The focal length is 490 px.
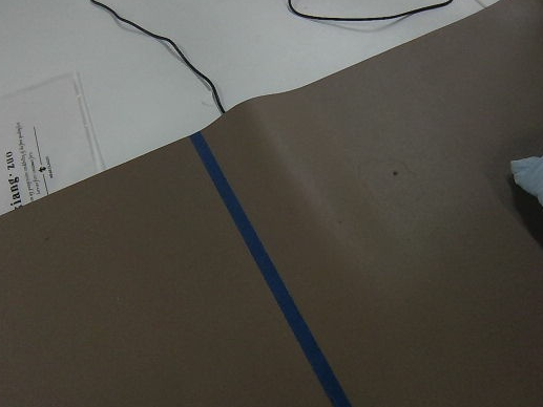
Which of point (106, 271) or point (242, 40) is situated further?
point (242, 40)

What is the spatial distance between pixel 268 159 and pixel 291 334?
141mm

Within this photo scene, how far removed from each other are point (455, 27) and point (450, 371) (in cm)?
30.9

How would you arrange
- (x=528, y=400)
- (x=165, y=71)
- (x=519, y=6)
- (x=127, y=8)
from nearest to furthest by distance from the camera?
(x=528, y=400) → (x=519, y=6) → (x=165, y=71) → (x=127, y=8)

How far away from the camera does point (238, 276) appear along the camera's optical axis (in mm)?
338

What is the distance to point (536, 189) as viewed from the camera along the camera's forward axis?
33.4 cm

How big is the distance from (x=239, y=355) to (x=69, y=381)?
11.0cm

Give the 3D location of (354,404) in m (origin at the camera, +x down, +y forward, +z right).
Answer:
(0.120, 0.287, 0.049)

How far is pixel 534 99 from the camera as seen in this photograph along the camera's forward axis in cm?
39.3

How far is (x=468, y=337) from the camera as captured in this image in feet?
0.98

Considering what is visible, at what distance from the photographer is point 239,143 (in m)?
0.40

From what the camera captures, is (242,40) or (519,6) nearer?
(519,6)

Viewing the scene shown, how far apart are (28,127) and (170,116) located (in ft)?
0.54

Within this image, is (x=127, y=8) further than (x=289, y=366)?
Yes

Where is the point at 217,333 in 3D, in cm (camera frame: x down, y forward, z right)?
(8.5, 31.9, -3.5)

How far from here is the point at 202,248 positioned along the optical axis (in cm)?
35.3

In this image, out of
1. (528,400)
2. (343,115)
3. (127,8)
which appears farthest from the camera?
(127,8)

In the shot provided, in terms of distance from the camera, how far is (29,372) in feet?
1.05

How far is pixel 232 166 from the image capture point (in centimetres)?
38.7

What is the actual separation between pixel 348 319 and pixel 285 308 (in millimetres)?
42

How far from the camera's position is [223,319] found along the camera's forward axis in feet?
1.06

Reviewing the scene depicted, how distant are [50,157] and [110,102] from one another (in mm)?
94

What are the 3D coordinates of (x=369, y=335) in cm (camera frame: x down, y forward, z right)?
(8.4, 30.7, 6.2)
